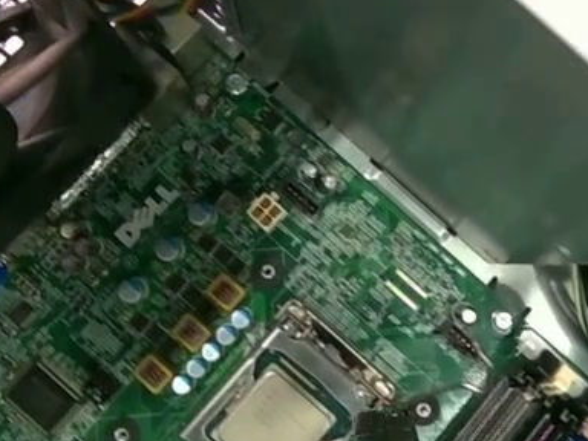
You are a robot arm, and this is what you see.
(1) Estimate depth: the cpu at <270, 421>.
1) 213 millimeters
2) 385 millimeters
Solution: 1
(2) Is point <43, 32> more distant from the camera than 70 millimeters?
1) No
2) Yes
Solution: 2
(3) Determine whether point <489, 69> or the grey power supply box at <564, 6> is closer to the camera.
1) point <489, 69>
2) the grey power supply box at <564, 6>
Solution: 2
